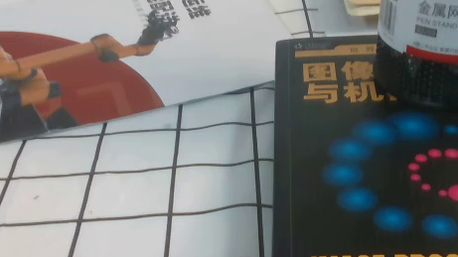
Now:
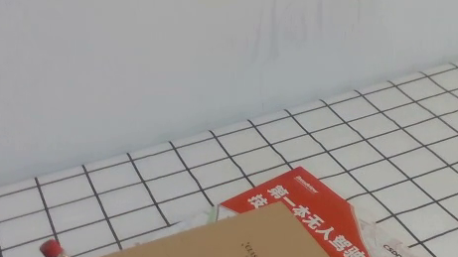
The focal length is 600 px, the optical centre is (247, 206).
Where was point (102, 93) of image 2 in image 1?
out of view
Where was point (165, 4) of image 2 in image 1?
out of view
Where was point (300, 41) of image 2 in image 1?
out of view
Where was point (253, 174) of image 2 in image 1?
out of view
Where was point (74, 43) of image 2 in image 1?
out of view
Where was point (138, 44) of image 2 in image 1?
out of view
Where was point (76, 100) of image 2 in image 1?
out of view
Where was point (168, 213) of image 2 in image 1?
out of view
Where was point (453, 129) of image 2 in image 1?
out of view
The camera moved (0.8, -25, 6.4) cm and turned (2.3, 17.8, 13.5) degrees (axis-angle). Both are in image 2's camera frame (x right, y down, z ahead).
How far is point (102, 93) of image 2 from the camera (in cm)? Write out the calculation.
In image 1: out of view, so can't triangulate
Estimated depth ~ 56.7 cm
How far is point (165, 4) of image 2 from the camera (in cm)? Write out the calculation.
In image 1: out of view, so can't triangulate
Estimated depth ~ 53.5 cm
